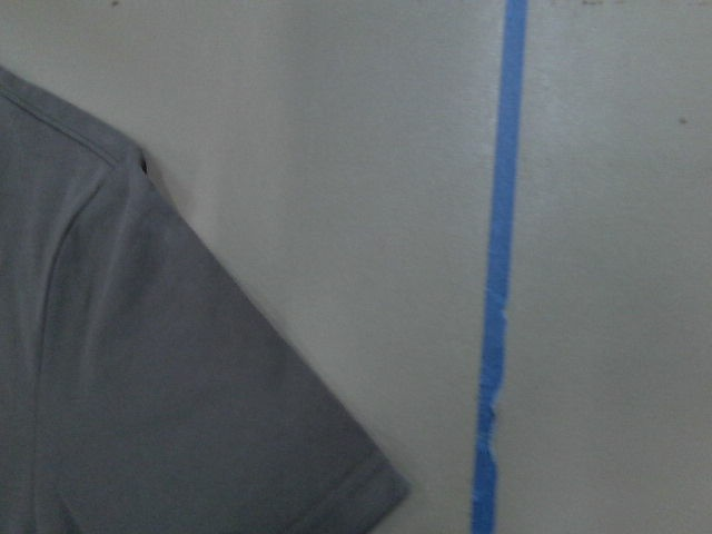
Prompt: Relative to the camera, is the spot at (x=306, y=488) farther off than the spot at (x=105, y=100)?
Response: no

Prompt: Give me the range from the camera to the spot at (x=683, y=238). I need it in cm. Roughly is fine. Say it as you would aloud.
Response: twenty-two centimetres

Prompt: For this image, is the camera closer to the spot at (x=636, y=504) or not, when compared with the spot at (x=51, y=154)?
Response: yes

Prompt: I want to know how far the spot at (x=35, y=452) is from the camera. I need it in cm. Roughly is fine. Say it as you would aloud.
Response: twenty-five centimetres

